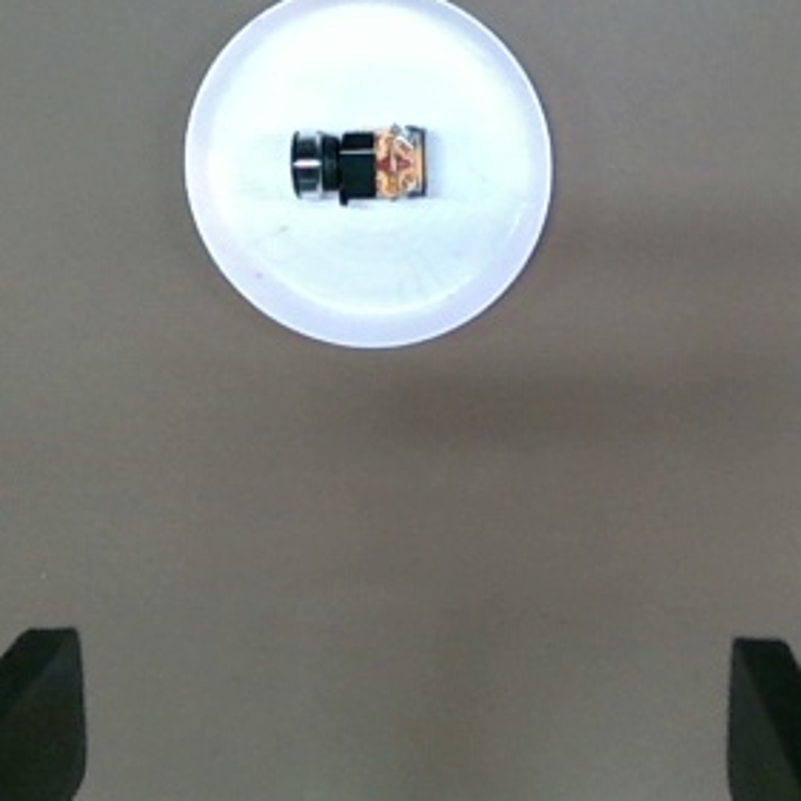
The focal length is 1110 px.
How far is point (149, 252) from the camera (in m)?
0.584
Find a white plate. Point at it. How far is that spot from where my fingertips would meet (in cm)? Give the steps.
Where the fingertips would meet: at (416, 665), depth ≈ 16.4 cm
White plate: at (352, 58), depth ≈ 56.0 cm
Forward = object depth - fingertip depth = 56.0 - 16.4 = 39.6 cm
Right of the fingertips ≈ -5.9 cm
Down from the fingertips ≈ -16.4 cm
Straight-line distance = √(forward² + right² + down²) = √(39.6² + (-5.9)² + (-16.4)²) = 43.3 cm
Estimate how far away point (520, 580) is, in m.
0.616
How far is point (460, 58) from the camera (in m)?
0.559
